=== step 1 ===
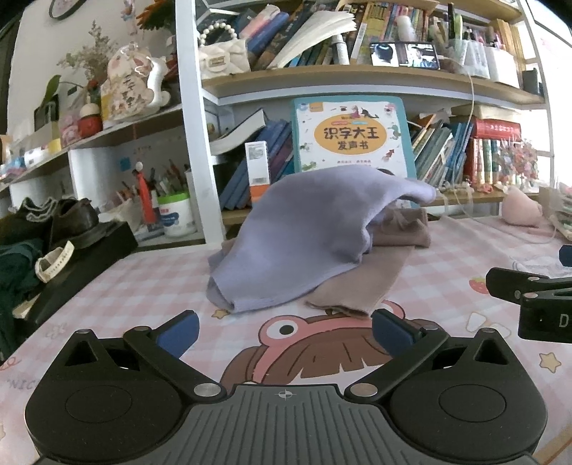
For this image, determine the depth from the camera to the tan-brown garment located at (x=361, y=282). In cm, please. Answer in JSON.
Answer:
{"answer_cm": 29.6}
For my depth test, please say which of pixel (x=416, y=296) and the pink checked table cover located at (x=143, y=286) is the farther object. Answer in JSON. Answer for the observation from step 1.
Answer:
{"answer": "pink checked table cover located at (x=143, y=286)"}
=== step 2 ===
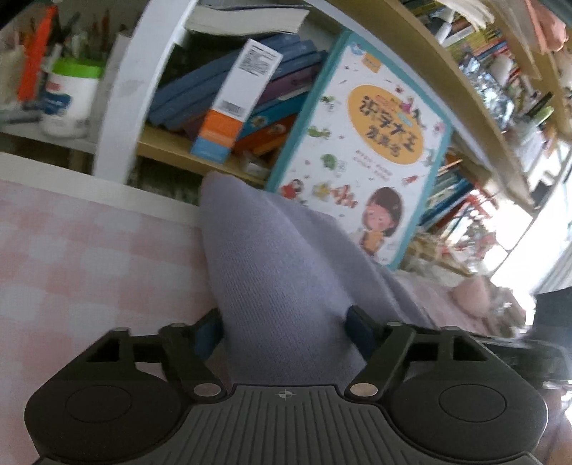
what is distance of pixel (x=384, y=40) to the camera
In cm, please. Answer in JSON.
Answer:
{"answer_cm": 29.6}
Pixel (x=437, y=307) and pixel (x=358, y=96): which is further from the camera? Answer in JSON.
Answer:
{"answer": "pixel (x=437, y=307)"}
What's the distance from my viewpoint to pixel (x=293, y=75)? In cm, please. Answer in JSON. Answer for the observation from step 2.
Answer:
{"answer_cm": 29.6}
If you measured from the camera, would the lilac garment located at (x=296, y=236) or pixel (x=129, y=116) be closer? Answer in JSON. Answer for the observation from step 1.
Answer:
{"answer": "lilac garment located at (x=296, y=236)"}
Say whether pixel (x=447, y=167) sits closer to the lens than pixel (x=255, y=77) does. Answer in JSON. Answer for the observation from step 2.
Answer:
{"answer": false}
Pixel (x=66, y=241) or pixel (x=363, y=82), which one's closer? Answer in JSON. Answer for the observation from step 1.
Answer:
{"answer": "pixel (x=66, y=241)"}
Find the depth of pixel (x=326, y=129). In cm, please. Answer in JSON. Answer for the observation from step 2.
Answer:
{"answer_cm": 28.8}
